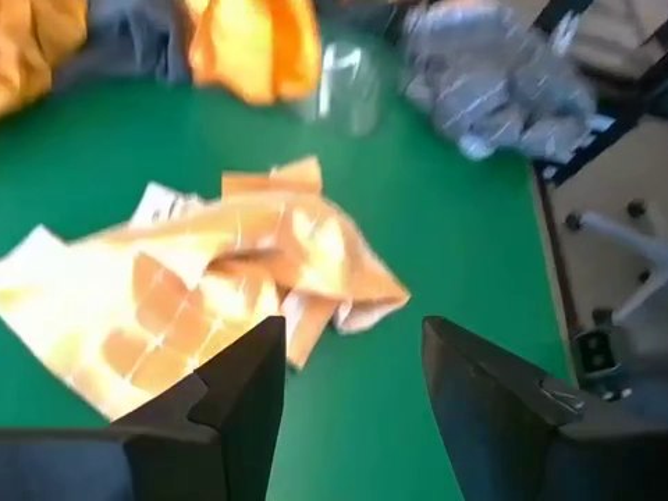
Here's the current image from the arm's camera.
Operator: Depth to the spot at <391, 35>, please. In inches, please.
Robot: Roughly 24 inches from the viewpoint.
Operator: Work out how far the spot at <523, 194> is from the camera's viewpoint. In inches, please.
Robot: Roughly 23 inches.
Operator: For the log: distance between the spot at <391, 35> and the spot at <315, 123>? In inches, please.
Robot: 8 inches
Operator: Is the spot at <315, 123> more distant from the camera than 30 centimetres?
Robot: Yes.
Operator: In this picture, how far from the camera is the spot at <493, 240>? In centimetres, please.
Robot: About 52 centimetres from the camera.
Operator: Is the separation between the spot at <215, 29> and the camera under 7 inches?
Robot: No.
